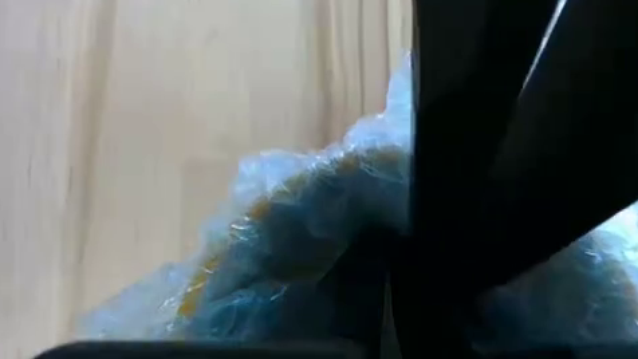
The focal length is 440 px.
Query: how far point [168, 197] from point [161, 241]
In millimeters, please.
Result: 14mm
Query: Is point [48, 235] nearer than 300mm to the camera or not?
Result: yes
Query: Depth reading at point [161, 241], in millimeters?
Result: 146mm
Query: distance camera point [168, 197]
In millimeters, please.
Result: 146mm
Query: Tell me how far into the scene point [199, 161] sits, measured from the camera. In millimeters, please.
Result: 147mm
Query: Please report the distance between the lens and point [132, 77]. In millimeters, please.
Result: 148mm
Query: what is distance of point [40, 324] to the camera
In millimeters, please.
Result: 144mm
